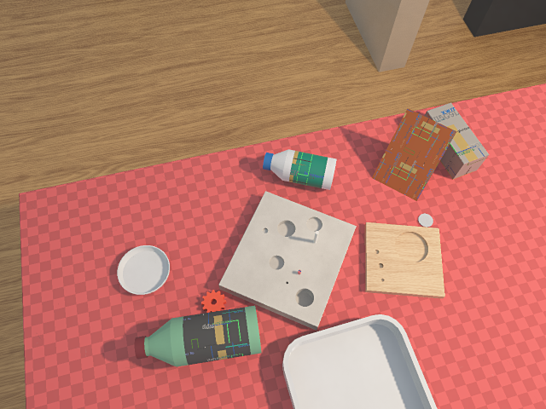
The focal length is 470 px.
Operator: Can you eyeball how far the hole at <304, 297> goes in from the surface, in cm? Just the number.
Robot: 2.2
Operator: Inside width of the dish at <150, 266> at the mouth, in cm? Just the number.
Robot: 7.8
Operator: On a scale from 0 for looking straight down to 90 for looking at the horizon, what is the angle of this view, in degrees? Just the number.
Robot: 27
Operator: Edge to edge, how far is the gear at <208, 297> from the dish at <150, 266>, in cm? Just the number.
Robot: 6.3
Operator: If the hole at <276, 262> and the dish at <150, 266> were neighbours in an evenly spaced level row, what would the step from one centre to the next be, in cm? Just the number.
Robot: 20.8
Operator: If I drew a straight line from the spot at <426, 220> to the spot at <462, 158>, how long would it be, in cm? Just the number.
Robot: 12.3
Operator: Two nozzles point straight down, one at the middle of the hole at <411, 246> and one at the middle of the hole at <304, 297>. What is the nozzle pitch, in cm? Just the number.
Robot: 20.0
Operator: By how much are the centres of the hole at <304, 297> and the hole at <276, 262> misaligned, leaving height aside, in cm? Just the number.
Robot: 7.0
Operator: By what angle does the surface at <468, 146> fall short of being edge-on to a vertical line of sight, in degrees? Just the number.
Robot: 90
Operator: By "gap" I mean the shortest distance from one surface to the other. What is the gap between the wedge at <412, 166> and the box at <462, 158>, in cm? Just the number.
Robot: 1.3
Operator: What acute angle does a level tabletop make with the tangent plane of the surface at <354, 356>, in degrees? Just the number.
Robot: 0
